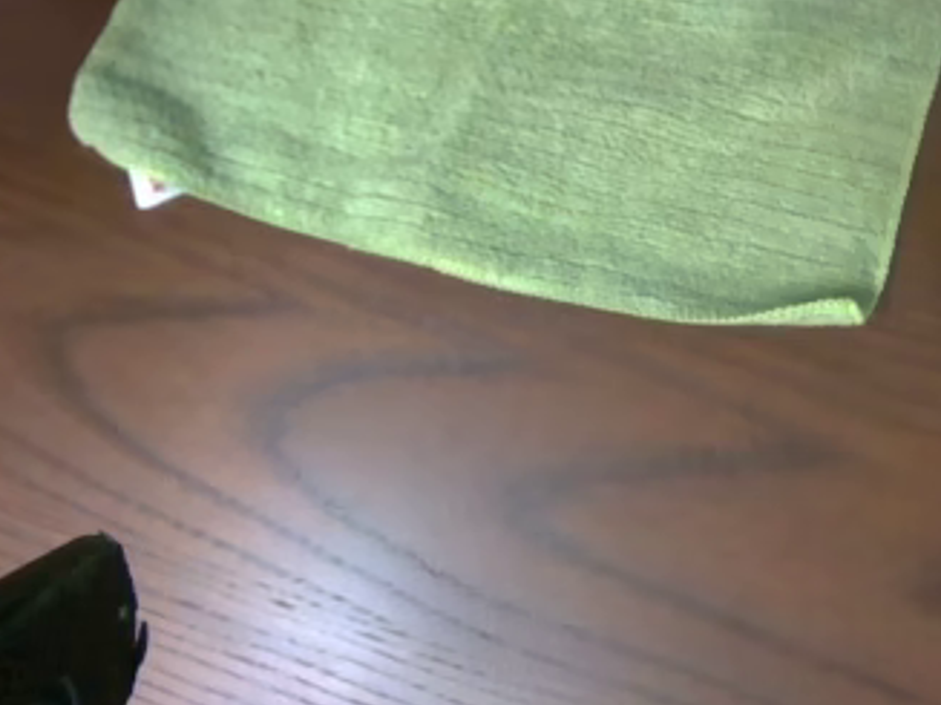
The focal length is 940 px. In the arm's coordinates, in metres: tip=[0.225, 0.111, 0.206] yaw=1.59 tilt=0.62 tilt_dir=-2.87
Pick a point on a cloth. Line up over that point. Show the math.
Cloth: pixel (525, 38)
Where the gripper would land: (687, 478)
Offset right in the picture ≈ -0.055 m
Offset up in the picture ≈ 0.152 m
Picture right, in the arm's axes = (cos(yaw), sin(yaw)) = (cos(1.59), sin(1.59)) = (-0.019, 1.000)
Picture up, in the arm's axes = (-sin(yaw), cos(yaw)) = (-1.000, -0.019)
Move = offset right × picture right + offset up × picture up = -0.055 × (-0.019, 1.000) + 0.152 × (-1.000, -0.019) = (-0.151, -0.058) m
Target = tip + move = (0.225, 0.111) + (-0.151, -0.058) = (0.074, 0.053) m
Length of the move = √((-0.151)² + (-0.058)²) = 0.162 m
Lined up before moving (within 0.02 m)? 0.162 ≥ 0.02, so no
